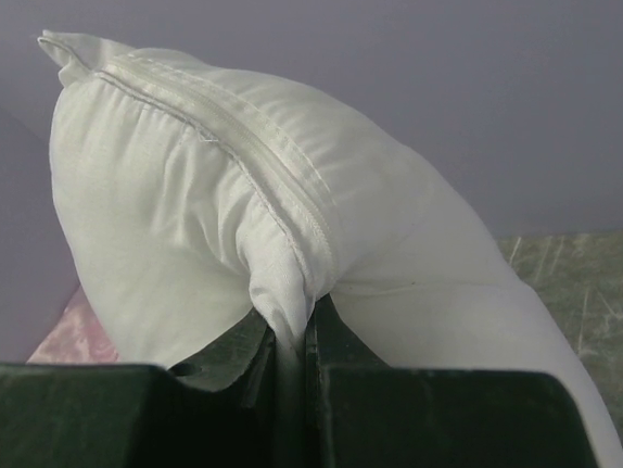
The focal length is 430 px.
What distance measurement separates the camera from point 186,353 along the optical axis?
0.16 metres

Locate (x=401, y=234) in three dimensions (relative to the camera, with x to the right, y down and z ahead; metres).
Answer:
(0.030, 0.000, 0.143)

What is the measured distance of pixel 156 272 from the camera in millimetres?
160

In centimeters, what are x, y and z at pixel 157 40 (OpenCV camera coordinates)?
(-20.7, -26.0, 57.3)

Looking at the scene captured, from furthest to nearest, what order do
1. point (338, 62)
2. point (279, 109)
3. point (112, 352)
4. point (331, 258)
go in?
point (112, 352)
point (338, 62)
point (279, 109)
point (331, 258)

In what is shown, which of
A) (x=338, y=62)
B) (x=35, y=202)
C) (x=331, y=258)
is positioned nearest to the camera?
(x=331, y=258)

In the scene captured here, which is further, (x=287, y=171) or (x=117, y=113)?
(x=117, y=113)

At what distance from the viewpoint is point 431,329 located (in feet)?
0.49

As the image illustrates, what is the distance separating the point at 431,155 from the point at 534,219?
208 mm

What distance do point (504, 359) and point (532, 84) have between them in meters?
0.45

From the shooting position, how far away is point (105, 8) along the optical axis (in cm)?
55.2

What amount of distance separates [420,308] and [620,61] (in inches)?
18.13

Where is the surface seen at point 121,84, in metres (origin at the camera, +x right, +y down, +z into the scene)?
(-0.071, -0.056, 0.158)

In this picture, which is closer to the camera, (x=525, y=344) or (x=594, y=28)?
(x=525, y=344)

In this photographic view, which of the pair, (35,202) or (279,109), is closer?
(279,109)

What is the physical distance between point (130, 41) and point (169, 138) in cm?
53.8

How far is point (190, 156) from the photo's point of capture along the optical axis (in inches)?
5.53

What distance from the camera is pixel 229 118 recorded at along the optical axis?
0.14 meters

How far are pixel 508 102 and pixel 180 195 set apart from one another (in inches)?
19.31

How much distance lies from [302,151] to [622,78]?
49.2cm

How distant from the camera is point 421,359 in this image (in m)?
0.14

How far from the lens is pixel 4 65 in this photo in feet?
2.26

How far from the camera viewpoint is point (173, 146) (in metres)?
0.14
